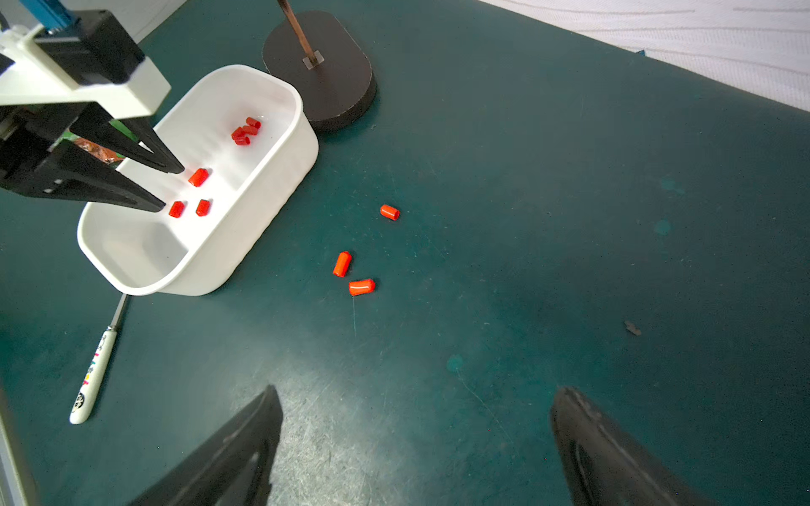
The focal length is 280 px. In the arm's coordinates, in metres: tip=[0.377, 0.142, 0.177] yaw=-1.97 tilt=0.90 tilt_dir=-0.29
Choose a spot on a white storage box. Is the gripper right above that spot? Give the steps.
White storage box: pixel (153, 251)
Going straight down, the gripper lands at: (438, 395)
Offset right in the picture ~ -0.332 m
Offset up in the picture ~ 0.140 m
Picture right, in the arm's axes = (cos(yaw), sin(yaw)) = (cos(-1.97), sin(-1.97)) = (-0.389, -0.921)
Picture up, in the arm's axes = (-sin(yaw), cos(yaw)) = (0.921, -0.389)
Move = offset right * picture right + offset up * picture up = -0.332 * (-0.389, -0.921) + 0.140 * (0.921, -0.389) = (0.258, 0.251) m
Goal = tip + move = (0.377, 0.142) + (0.258, 0.251) = (0.635, 0.393) m
Distance to move = sqrt(0.258**2 + 0.251**2) = 0.360 m
Lined up (within 0.02 m)? 0.360 >= 0.02, so no
